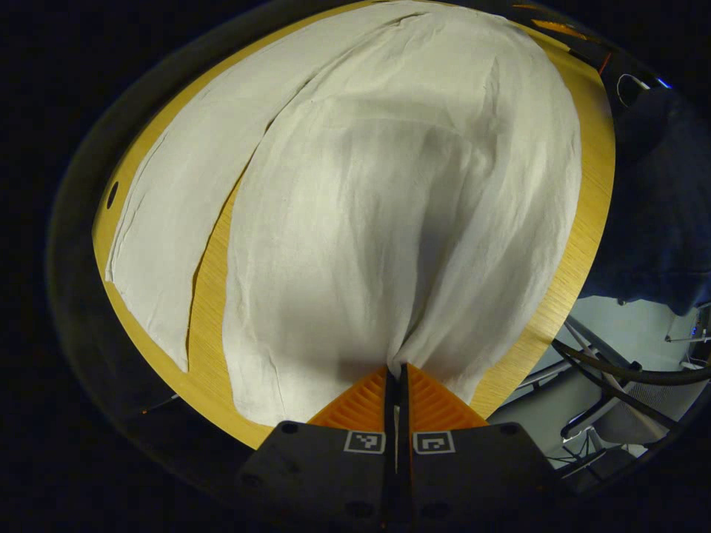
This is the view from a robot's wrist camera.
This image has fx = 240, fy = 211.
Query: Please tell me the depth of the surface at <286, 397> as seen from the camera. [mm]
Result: Roughly 152mm
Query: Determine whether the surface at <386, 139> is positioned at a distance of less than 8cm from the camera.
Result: No
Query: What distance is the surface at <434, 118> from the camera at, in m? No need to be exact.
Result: Roughly 0.13m
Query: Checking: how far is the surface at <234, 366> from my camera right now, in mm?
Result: Roughly 160mm
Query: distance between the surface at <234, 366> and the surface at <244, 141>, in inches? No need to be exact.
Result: Roughly 8in
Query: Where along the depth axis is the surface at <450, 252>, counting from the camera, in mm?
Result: Roughly 124mm
